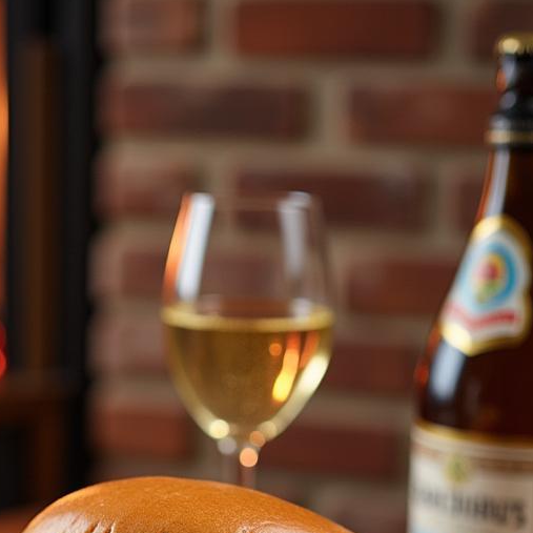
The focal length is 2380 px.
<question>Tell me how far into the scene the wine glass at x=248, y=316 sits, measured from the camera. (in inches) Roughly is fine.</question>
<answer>roughly 35 in</answer>
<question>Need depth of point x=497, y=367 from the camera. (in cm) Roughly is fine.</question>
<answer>roughly 81 cm</answer>
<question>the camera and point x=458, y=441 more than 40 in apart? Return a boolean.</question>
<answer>false</answer>
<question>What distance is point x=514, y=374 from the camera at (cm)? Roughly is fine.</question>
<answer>roughly 81 cm</answer>
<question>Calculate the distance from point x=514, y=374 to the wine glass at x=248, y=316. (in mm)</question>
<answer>roughly 116 mm</answer>
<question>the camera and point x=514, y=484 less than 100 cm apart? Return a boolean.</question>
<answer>true</answer>
